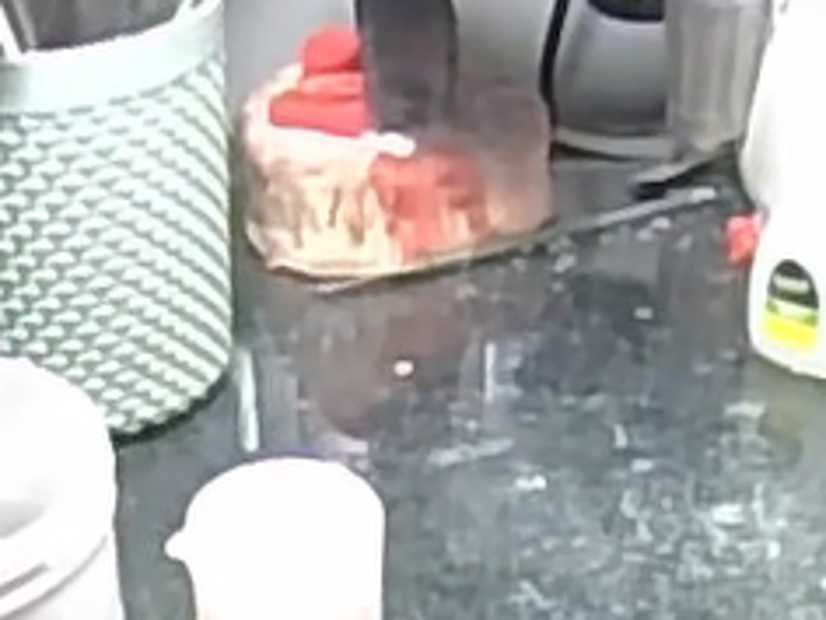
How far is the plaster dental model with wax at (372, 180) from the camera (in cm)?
62.9
